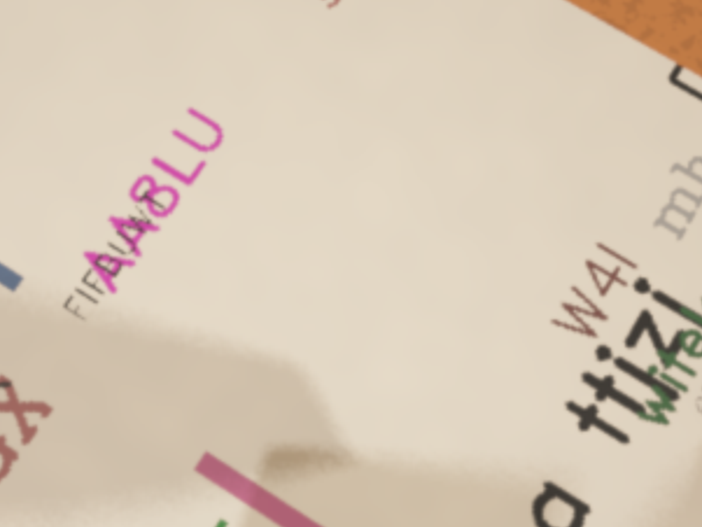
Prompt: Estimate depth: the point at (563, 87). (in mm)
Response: 171

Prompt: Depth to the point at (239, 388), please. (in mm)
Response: 150

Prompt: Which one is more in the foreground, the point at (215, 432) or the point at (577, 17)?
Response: point at (215, 432)

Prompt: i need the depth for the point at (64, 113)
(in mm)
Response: 163

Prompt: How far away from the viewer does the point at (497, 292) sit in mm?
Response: 158

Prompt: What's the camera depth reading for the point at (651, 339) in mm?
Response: 158

